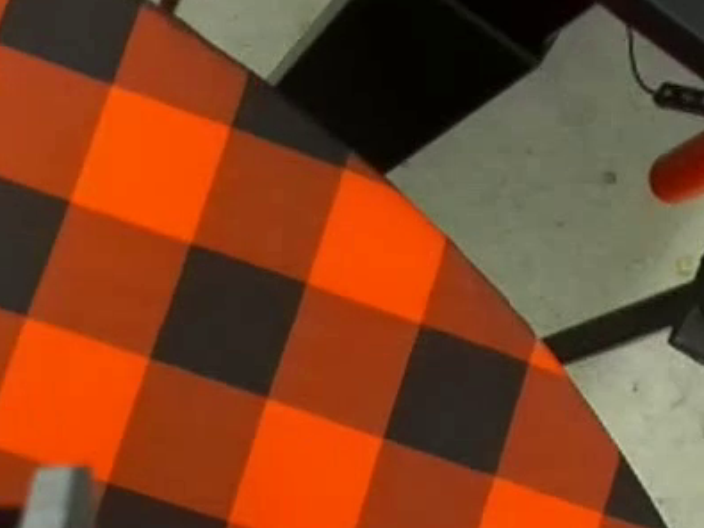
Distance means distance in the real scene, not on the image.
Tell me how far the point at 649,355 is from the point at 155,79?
39.77 inches

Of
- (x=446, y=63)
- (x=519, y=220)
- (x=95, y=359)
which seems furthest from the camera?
(x=519, y=220)

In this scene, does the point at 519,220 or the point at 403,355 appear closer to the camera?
the point at 403,355

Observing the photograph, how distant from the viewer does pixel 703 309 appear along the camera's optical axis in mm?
446

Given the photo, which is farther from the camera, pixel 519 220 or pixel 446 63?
pixel 519 220

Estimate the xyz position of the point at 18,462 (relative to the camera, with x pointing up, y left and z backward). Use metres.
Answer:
(-0.061, 0.103, -0.393)

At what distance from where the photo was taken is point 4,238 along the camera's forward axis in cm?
40.5

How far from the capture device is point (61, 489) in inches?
5.65

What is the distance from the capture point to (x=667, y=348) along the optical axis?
1.368 meters

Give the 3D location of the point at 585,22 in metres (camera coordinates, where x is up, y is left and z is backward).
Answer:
(0.244, -0.233, -1.395)

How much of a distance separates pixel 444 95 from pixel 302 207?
0.214 meters

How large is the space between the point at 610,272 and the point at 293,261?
95.4 cm

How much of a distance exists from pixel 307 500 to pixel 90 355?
84 mm

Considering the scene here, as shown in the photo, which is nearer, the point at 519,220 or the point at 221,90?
the point at 221,90

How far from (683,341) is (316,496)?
13.1 cm

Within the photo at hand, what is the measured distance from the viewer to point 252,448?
16.44 inches

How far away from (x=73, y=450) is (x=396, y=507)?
0.108 m

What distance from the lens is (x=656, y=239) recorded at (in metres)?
1.371

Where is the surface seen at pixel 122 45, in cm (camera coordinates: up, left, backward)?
(7.1, 7.6, -43.0)

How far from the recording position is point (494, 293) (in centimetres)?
45.4

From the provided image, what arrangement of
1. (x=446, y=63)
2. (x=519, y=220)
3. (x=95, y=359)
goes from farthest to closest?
(x=519, y=220) > (x=446, y=63) > (x=95, y=359)

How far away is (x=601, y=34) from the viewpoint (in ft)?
4.577

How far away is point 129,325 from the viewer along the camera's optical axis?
0.413 meters
